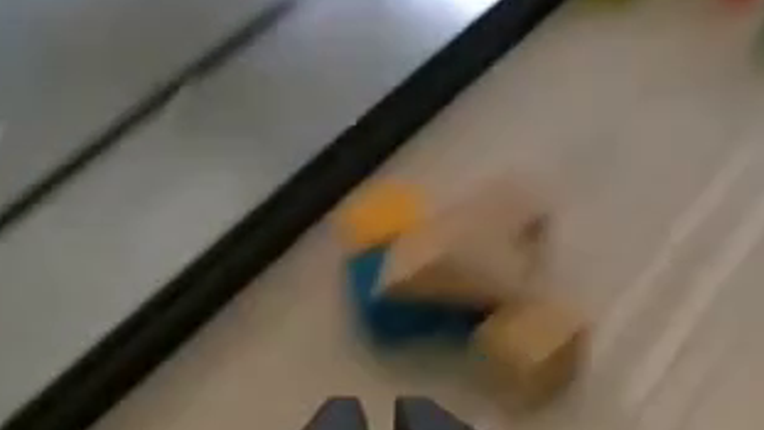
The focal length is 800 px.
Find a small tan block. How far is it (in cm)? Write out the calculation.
Pixel: (531, 340)
Endpoints: (493, 376), (581, 317)
Size in the image = √((581 − 493)² + (376 − 317)²) = 106 px
Physical size ≈ 4.2 cm
Depth = focal length × physical size ÷ size in the image = 800 × 4.2 ÷ 106 = 31.7 cm
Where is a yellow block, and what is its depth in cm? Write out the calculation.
Pixel: (384, 210)
Endpoints: (340, 233), (422, 192)
Size in the image = √((422 − 340)² + (233 − 192)²) = 92 px
Physical size ≈ 4.0 cm
Depth = focal length × physical size ÷ size in the image = 800 × 4.0 ÷ 92 = 34.8 cm
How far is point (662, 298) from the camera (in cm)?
33.2
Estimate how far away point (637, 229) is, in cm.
35.7
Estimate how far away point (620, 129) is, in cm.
39.8
